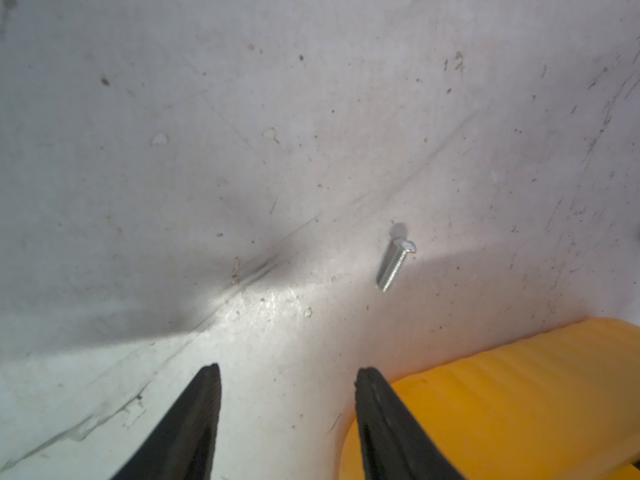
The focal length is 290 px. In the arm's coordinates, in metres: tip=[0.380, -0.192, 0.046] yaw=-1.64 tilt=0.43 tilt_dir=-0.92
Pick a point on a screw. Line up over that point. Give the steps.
Screw: at (394, 263)
Going straight down, the gripper lands at: (272, 339)
Offset right in the picture ~ 0.053 m
Offset up in the picture ~ 0.027 m
Picture right, in the arm's axes = (cos(yaw), sin(yaw)) = (cos(-1.64), sin(-1.64)) = (-0.069, -0.998)
Picture up, in the arm's axes = (-sin(yaw), cos(yaw)) = (0.998, -0.069)
Move = offset right * picture right + offset up * picture up = 0.053 * (-0.069, -0.998) + 0.027 * (0.998, -0.069) = (0.023, -0.055) m
Target = tip + move = (0.380, -0.192) + (0.023, -0.055) = (0.403, -0.247) m
Length of the move = sqrt(0.023**2 + (-0.055)**2) = 0.060 m
Lined up already (within 0.02 m)? 0.060 >= 0.02, so no
